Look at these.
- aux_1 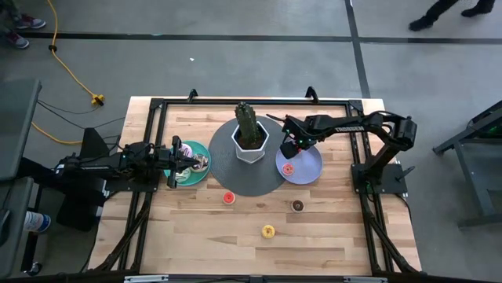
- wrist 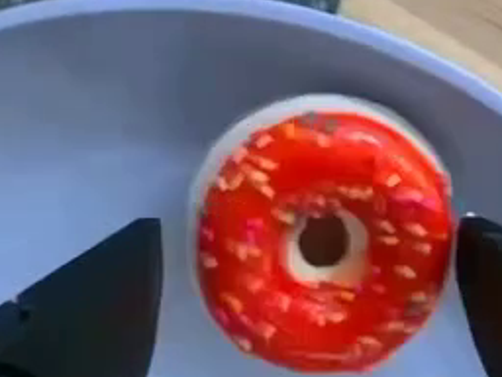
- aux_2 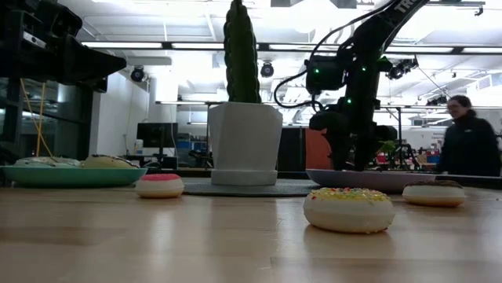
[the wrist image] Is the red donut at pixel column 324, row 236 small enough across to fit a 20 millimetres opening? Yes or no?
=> no
